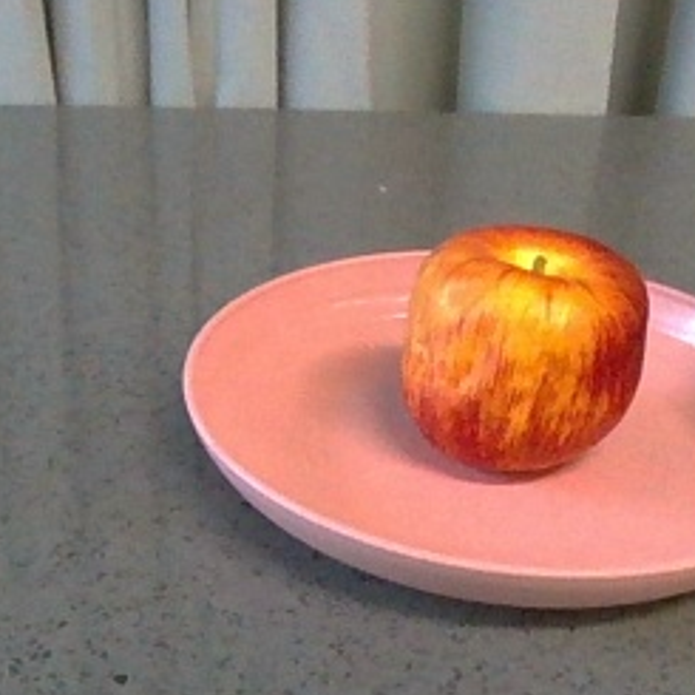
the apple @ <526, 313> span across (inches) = 2.5
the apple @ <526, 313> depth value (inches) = 11.7
